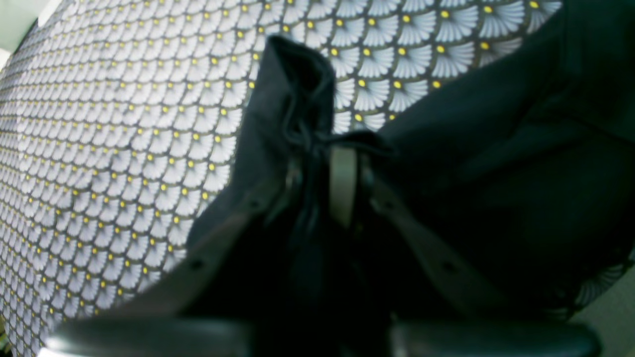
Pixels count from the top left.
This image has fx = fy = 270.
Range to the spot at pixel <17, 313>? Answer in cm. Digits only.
32.4
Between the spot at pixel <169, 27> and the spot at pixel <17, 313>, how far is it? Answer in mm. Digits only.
397
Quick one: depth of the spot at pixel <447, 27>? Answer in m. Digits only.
0.191
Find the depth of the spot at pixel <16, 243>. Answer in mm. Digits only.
350
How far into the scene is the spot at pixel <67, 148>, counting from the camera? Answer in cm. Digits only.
34.2
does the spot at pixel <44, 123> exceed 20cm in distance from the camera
yes
